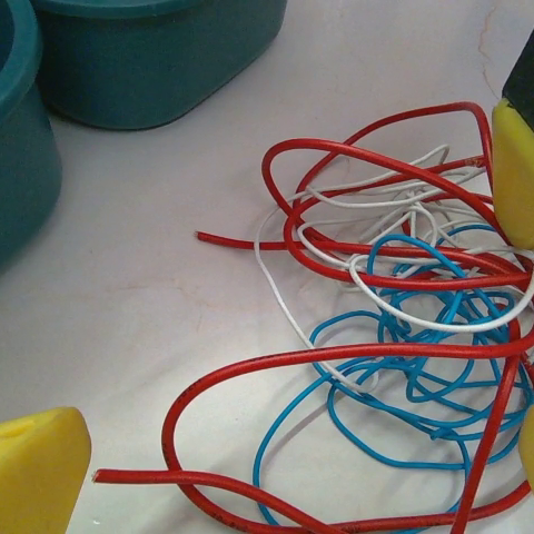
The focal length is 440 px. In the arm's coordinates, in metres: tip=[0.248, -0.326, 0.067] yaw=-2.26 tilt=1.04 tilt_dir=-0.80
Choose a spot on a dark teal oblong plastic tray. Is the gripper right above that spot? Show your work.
Dark teal oblong plastic tray: pixel (0, 167)
Going straight down, the gripper lands at: (274, 466)
Offset right in the image ≈ -0.082 m
Offset up in the image ≈ 0.065 m
Image right, in the arm's axes = (cos(yaw), sin(yaw)) = (cos(-2.26), sin(-2.26)) = (-0.636, -0.772)
Image up, in the arm's axes = (-sin(yaw), cos(yaw)) = (0.772, -0.636)
Move = offset right × image right + offset up × image up = -0.082 × (-0.636, -0.772) + 0.065 × (0.772, -0.636) = (0.102, 0.022) m
Target = tip + move = (0.248, -0.326) + (0.102, 0.022) = (0.350, -0.304) m
Distance to move = √(0.102² + 0.022²) = 0.104 m
Lined up (within 0.02 m)? 0.104 ≥ 0.02, so no
